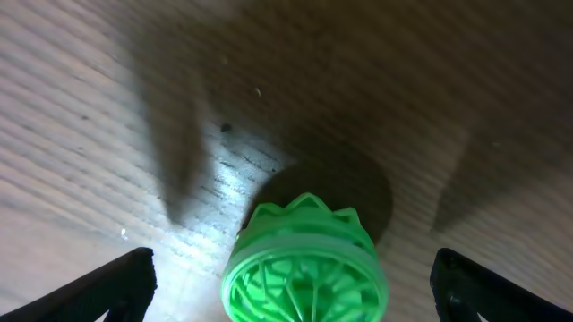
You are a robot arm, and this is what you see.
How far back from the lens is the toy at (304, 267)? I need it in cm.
Around 8.3 centimeters.

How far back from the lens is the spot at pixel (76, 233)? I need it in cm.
Around 11.2 centimeters.

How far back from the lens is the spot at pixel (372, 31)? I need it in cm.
Around 7.5 centimeters.

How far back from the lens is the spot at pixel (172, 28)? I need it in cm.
Around 7.7 centimeters.

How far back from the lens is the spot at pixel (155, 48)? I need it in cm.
Around 7.9 centimeters.

